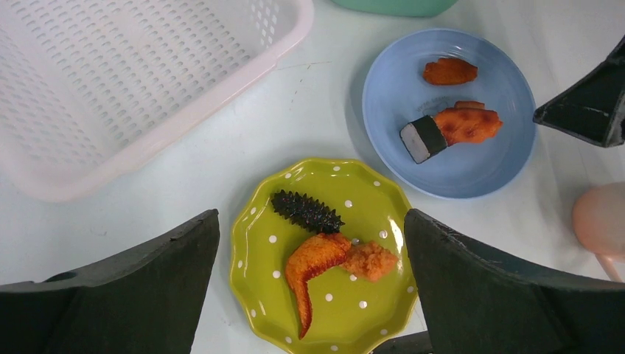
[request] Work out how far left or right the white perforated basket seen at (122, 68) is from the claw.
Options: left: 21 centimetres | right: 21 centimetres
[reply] left: 21 centimetres
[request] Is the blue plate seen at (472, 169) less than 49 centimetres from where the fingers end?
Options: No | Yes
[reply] Yes
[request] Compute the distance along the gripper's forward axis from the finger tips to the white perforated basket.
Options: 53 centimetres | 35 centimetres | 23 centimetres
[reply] 23 centimetres
